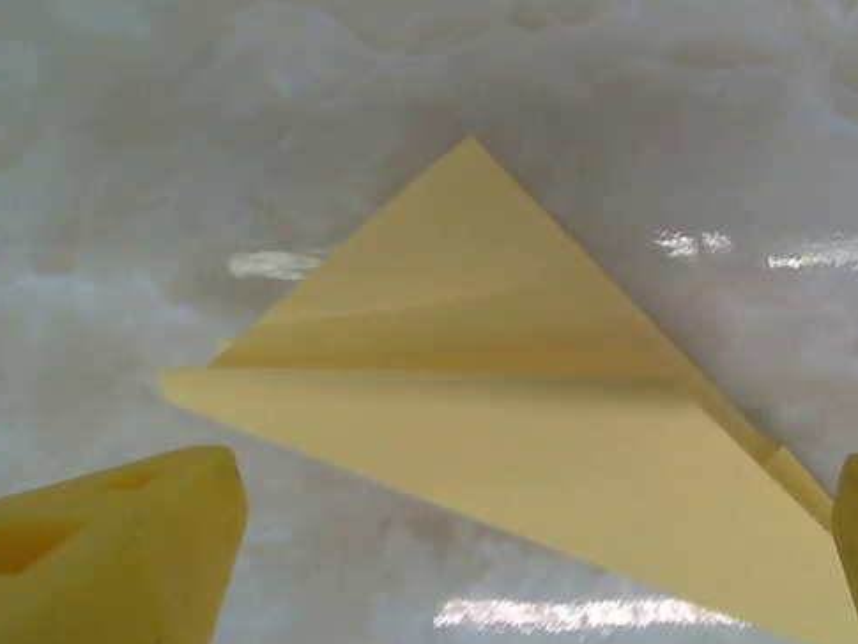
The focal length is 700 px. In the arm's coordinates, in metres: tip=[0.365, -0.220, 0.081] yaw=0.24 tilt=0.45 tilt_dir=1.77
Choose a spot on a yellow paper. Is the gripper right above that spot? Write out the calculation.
Yellow paper: at (459, 358)
Spot straight below the gripper: (536, 408)
Offset right in the image ≈ -0.016 m
Offset up in the image ≈ 0.008 m
Image right, in the arm's axes = (cos(yaw), sin(yaw)) = (cos(0.24), sin(0.24)) = (0.971, 0.238)
Image up, in the arm's axes = (-sin(yaw), cos(yaw)) = (-0.238, 0.971)
Move = offset right × image right + offset up × image up = -0.016 × (0.971, 0.238) + 0.008 × (-0.238, 0.971) = (-0.017, 0.004) m
New position = tip + move = (0.365, -0.220) + (-0.017, 0.004) = (0.348, -0.216) m
Length of the move = √((-0.017)² + 0.004²) = 0.017 m
Lined up (within 0.02 m)? 0.017 < 0.02, so yes
